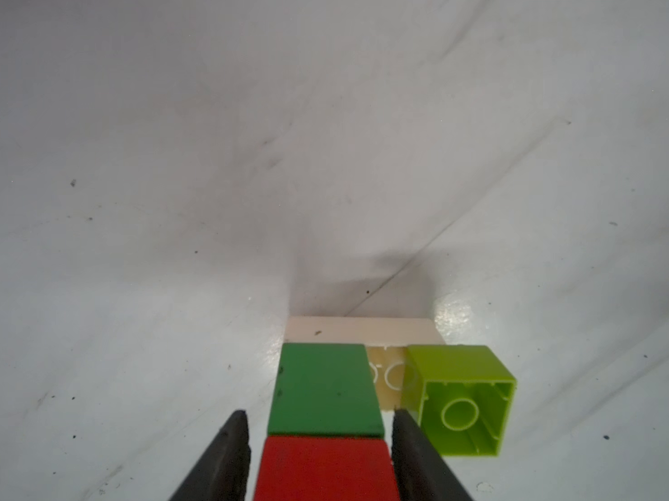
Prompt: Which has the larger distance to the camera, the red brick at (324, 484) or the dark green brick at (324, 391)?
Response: The dark green brick sits farther back.

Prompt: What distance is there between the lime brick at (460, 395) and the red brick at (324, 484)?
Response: Approximately 0.056 metres.

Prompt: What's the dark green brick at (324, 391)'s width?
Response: Best guess: 0.030 metres.

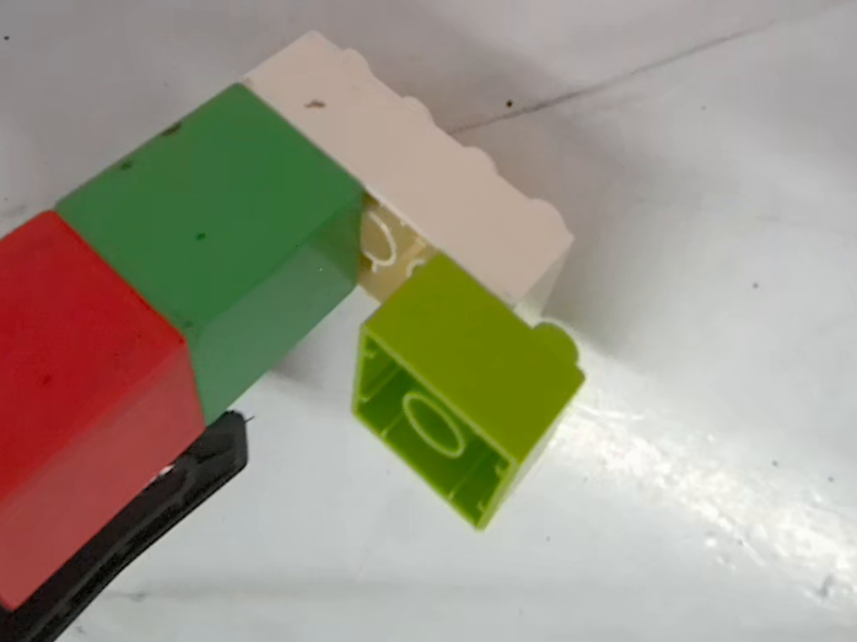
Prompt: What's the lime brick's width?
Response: Best guess: 0.032 metres.

